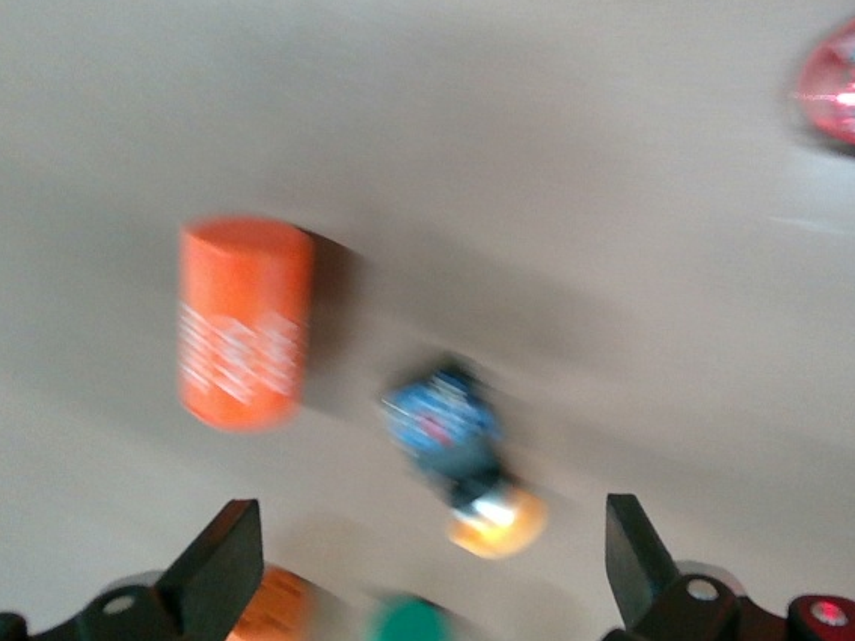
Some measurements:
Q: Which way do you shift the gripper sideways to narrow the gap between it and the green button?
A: left
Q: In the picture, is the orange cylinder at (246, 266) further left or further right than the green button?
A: left
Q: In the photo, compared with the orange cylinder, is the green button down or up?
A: down
